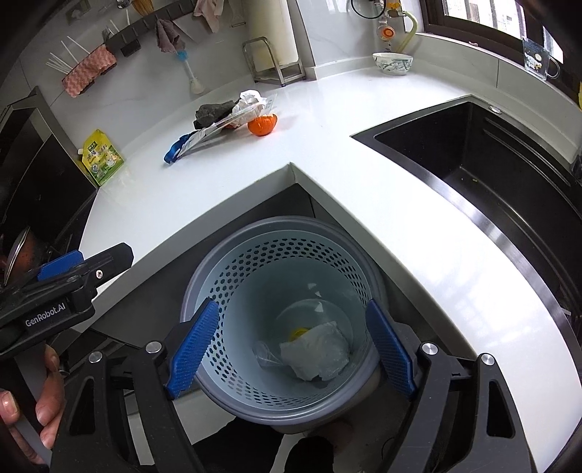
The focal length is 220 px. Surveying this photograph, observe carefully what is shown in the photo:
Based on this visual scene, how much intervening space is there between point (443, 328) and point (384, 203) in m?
0.13

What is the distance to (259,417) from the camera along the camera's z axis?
18.3 cm

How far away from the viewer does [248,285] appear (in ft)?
1.27

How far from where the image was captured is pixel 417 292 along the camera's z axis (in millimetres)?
161

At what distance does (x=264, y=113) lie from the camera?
31.4 cm

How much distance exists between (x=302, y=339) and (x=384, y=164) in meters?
0.36

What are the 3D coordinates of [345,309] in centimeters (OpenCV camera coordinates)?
(10.5, 12.0, 42.1)

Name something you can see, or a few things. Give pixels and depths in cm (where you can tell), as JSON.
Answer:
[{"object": "long white package", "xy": [215, 131], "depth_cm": 32.7}, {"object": "grey perforated bin", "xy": [284, 223], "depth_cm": 30.6}, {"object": "crumpled white wrapper", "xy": [316, 349], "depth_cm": 41.3}, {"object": "black sink", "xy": [490, 163]}]

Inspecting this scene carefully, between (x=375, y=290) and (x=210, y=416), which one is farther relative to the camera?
(x=210, y=416)

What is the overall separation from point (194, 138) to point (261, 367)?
1.483 ft

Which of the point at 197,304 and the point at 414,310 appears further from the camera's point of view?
the point at 197,304

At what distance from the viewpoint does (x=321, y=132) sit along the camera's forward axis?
0.30 meters

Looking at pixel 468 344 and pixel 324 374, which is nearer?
pixel 468 344

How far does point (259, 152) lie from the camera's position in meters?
0.31

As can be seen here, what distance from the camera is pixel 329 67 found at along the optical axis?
46.8 cm

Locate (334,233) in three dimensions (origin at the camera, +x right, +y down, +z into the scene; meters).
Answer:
(0.052, -0.018, 0.272)

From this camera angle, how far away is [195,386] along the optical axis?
34.28 inches

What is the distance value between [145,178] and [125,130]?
365mm
